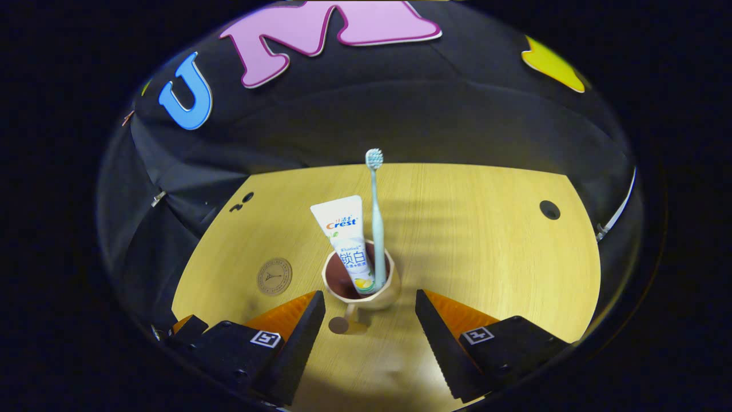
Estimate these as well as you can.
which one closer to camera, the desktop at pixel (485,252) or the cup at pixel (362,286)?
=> the cup
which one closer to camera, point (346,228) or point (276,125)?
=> point (346,228)
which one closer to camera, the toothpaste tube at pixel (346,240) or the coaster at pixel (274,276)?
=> the toothpaste tube
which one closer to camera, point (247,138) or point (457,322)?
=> point (457,322)
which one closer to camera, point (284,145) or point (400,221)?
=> point (400,221)
